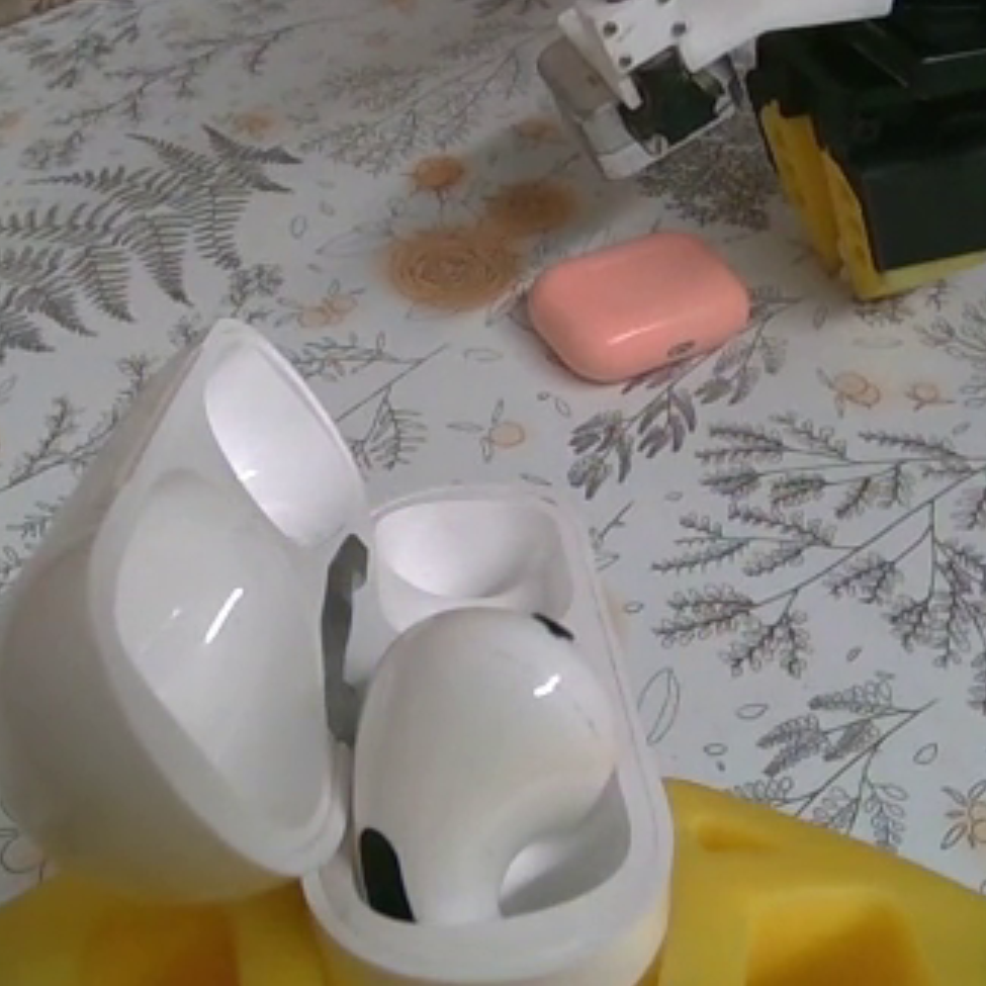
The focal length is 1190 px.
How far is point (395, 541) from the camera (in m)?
0.105
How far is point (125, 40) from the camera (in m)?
0.505
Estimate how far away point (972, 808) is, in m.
0.241
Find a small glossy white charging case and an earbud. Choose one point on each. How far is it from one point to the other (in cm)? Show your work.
Small glossy white charging case: at (162, 678), depth ≈ 6.0 cm
Earbud: at (483, 753), depth ≈ 6.3 cm
Difference in the image plane ≈ 1.7 cm
Depth difference = 6.3 - 6.0 = 0.3 cm
Distance = sqrt(difference in the image plane^2 + depth difference^2) = sqrt(1.7^2 + 0.3^2) = 1.7 cm
